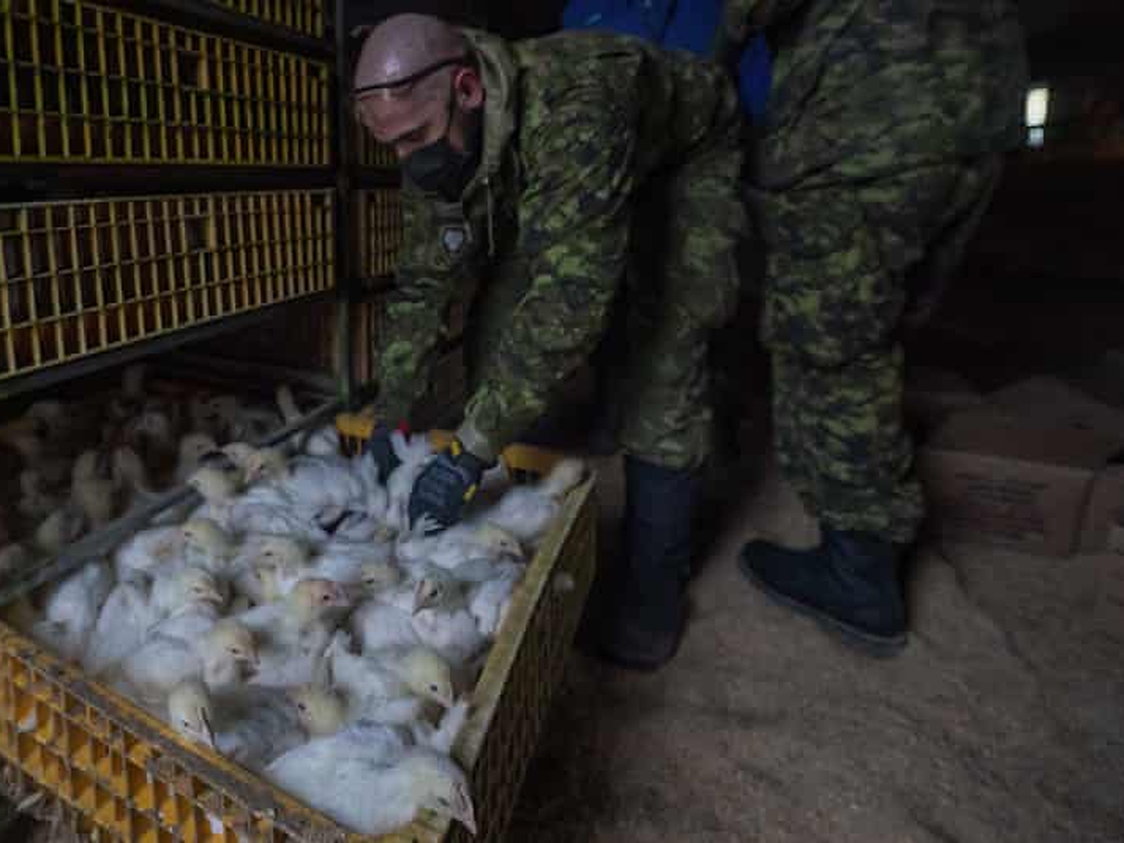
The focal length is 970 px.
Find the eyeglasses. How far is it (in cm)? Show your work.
Location: (395, 87)
Edges: (351, 108), (464, 56)
Apparent span = √((464 − 351)² + (108 − 56)²) = 124 px
Actual span ≈ 17.9 cm
Depth = focal length × actual span ÷ apparent span = 970 × 17.9 ÷ 124 = 140.0 cm
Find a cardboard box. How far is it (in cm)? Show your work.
Location: (1011, 480)
Edges: (921, 479), (1091, 482)
Apparent span = √((1091 − 921)² + (482 − 479)²) = 170 px
Actual span ≈ 38.3 cm
Depth = focal length × actual span ÷ apparent span = 970 × 38.3 ÷ 170 = 218.5 cm
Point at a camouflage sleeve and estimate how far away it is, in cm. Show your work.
Location: (559, 266)
Edges: (493, 458), (606, 98)
Apparent span = √((606 − 493)² + (458 − 98)²) = 377 px
Actual span ≈ 57.0 cm
Depth = focal length × actual span ÷ apparent span = 970 × 57.0 ÷ 377 = 146.7 cm
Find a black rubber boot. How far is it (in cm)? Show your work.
Location: (652, 567)
Edges: (638, 670), (663, 468)
Apparent span = √((663 − 638)² + (670 − 468)²) = 204 px
Actual span ≈ 38.1 cm
Depth = focal length × actual span ÷ apparent span = 970 × 38.1 ÷ 204 = 181.2 cm
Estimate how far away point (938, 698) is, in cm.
172.9
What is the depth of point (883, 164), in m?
1.631
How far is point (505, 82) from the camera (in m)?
1.476
